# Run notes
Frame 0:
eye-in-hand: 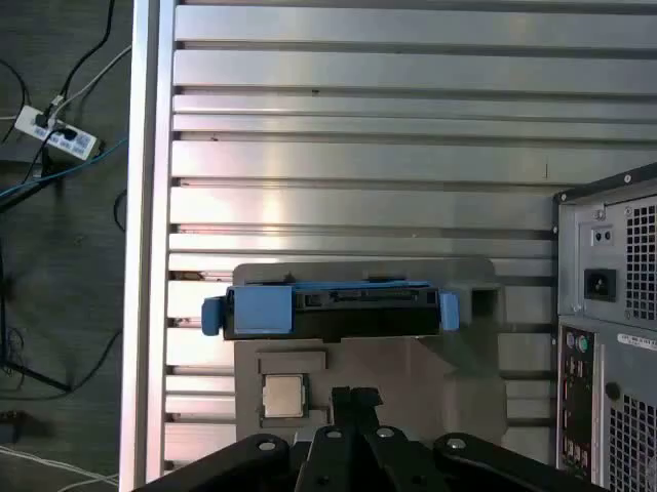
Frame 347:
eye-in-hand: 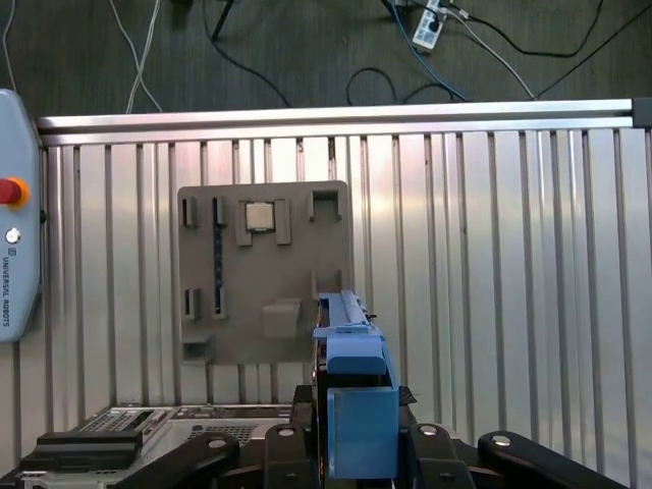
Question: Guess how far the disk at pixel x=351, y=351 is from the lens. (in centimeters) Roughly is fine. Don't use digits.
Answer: Thirteen centimetres

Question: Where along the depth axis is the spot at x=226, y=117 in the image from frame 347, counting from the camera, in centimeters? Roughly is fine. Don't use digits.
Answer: Fifty centimetres

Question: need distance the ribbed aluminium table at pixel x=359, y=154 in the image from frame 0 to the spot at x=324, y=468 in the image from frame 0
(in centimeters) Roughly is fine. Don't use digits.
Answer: Twenty-nine centimetres

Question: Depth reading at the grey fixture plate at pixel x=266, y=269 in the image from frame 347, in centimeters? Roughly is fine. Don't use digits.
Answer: Forty-nine centimetres

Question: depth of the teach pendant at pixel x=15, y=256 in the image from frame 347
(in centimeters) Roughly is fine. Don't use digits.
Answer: Forty-six centimetres

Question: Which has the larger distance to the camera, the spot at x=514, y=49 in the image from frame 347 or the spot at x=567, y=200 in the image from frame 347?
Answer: The spot at x=514, y=49 in the image from frame 347

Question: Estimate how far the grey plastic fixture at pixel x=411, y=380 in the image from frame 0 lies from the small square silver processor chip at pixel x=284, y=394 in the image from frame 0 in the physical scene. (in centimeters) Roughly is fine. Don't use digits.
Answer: Ten centimetres

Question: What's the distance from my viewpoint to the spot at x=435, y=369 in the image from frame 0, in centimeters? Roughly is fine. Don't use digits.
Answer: Thirty-three centimetres

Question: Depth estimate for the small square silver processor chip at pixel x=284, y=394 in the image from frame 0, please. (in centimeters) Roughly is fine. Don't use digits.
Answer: Thirty-two centimetres

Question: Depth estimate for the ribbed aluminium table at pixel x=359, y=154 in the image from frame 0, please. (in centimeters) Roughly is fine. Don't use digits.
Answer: Thirty-five centimetres

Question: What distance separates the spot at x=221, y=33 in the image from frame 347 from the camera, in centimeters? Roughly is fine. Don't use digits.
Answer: One hundred thirty-five centimetres

